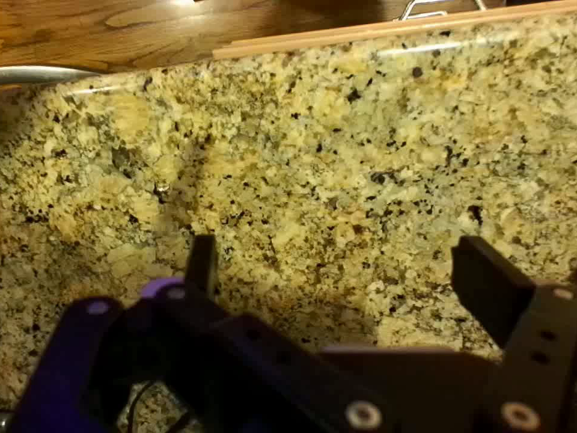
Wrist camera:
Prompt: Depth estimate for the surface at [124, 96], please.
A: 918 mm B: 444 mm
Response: B

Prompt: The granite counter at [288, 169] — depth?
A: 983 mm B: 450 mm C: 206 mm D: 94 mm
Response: B

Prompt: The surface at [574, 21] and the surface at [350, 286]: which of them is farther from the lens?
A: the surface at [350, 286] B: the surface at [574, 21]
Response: A

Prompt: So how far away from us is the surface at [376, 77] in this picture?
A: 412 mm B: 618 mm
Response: A

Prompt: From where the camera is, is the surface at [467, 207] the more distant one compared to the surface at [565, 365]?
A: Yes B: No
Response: A

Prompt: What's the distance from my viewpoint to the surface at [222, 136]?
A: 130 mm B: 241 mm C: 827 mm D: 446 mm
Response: D

